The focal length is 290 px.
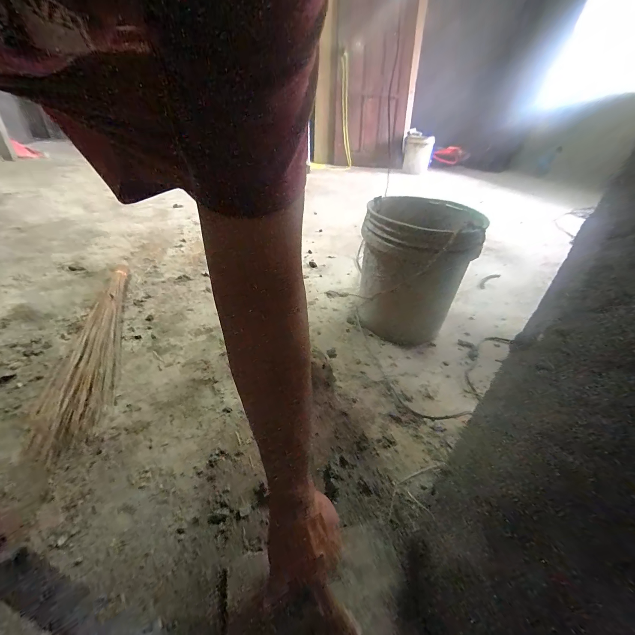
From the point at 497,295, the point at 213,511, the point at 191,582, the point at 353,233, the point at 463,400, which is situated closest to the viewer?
the point at 191,582

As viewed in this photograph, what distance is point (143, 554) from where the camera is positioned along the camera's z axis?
0.399 m

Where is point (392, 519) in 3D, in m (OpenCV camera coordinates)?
(0.113, 0.306, 0.445)

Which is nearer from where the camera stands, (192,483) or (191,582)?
(191,582)

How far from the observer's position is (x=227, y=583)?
0.374 meters

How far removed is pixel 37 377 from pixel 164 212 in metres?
1.345

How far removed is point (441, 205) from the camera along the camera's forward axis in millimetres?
835

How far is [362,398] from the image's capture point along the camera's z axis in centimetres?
64.2

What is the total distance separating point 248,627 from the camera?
341 mm

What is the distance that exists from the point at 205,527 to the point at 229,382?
286mm

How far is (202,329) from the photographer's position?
804mm

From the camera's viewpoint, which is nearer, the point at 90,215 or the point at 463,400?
the point at 463,400

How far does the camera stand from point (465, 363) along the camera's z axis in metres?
0.769

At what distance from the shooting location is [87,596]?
36.1 cm

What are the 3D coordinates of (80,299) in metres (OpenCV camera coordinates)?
(-0.711, -0.055, 0.883)

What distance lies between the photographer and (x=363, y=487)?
485 mm

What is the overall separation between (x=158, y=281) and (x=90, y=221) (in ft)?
3.030

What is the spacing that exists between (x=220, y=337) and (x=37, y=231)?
129.2cm

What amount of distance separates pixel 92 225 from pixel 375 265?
1.559m

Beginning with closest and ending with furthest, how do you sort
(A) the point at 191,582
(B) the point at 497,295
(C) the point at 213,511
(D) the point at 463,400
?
(A) the point at 191,582 → (C) the point at 213,511 → (D) the point at 463,400 → (B) the point at 497,295

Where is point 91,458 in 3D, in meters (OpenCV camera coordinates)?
(-0.380, 0.237, 0.496)

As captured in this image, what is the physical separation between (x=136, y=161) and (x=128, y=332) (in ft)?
1.663

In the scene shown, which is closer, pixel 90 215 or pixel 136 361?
pixel 136 361
